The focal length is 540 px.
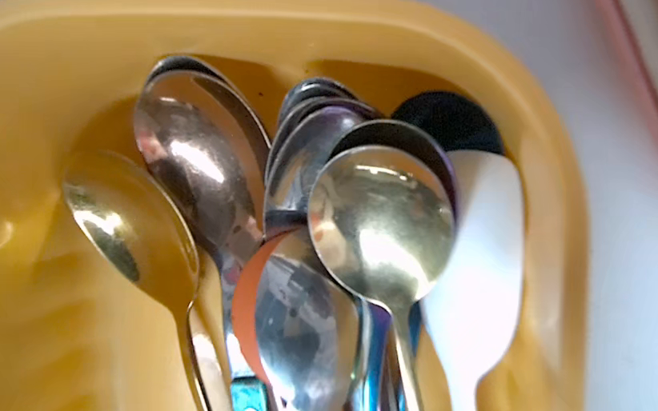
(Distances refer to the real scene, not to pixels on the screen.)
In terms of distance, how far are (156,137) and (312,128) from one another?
0.139 ft

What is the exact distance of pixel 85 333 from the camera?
19.6 centimetres

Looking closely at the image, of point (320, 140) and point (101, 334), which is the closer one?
point (320, 140)

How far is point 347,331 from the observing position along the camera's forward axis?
14.6 cm

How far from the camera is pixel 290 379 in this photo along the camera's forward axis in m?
0.151

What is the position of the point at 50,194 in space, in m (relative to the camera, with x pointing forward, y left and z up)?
(0.177, 0.080, 0.004)

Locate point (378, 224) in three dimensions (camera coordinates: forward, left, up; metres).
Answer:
(0.133, -0.013, -0.004)

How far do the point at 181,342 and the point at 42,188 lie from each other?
0.060m

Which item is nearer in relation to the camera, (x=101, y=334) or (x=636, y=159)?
(x=636, y=159)

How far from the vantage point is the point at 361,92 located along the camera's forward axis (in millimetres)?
155

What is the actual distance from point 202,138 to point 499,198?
8.1cm

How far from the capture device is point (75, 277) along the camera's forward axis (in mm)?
193

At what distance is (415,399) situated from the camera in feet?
0.498

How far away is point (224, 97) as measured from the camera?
6.04 inches

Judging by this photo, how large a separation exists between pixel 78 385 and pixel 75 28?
11.6 centimetres

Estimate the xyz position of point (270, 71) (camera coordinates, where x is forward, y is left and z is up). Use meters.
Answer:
(0.156, 0.015, 0.036)

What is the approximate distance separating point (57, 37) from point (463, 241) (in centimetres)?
10.7

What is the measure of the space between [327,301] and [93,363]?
0.097 m

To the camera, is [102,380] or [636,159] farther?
[102,380]

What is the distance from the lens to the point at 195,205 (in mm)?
160

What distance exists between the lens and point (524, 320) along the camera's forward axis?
0.147 meters
